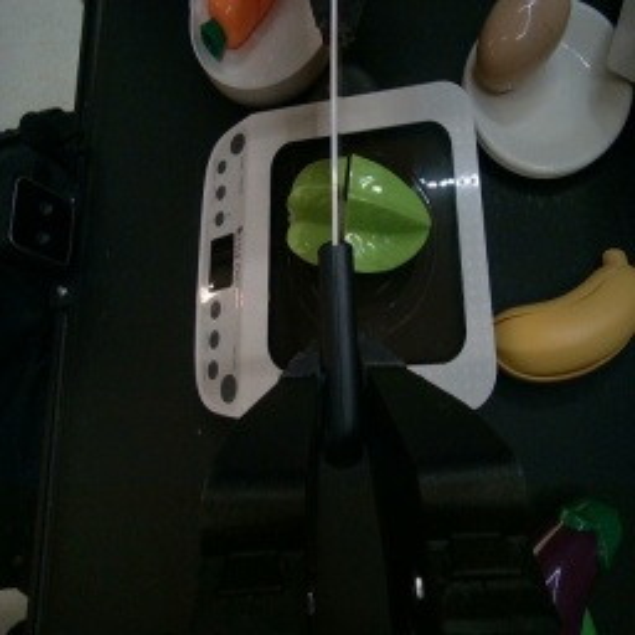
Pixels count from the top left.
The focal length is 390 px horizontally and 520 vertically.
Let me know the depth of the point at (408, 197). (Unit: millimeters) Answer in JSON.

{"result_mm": 222}

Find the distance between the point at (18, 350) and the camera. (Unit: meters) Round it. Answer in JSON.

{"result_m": 0.37}

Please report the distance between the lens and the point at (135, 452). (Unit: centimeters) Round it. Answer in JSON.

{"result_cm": 27}

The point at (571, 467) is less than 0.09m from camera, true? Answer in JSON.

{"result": false}

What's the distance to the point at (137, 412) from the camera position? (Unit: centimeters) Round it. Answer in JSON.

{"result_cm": 28}

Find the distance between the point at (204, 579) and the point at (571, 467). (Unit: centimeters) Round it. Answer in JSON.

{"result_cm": 22}

